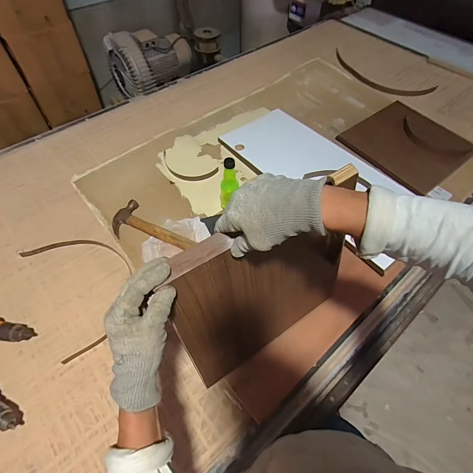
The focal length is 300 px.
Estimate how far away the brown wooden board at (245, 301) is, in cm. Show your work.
Edges: (185, 350), (344, 237)
Physical size: about 36.9 cm
Size in pixels = sqrt((344 - 185)^2 + (350 - 237)^2) = 195 px
Depth = focal length * physical size / size in pixels = 300 * 36.9 / 195 = 56.8 cm
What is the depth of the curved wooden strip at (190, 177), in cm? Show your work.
Edges: (163, 155), (217, 172)
Physical size: about 20.4 cm
Size in pixels = sqrt((217 - 163)^2 + (172 - 155)^2) = 57 px
Depth = focal length * physical size / size in pixels = 300 * 20.4 / 57 = 107.4 cm
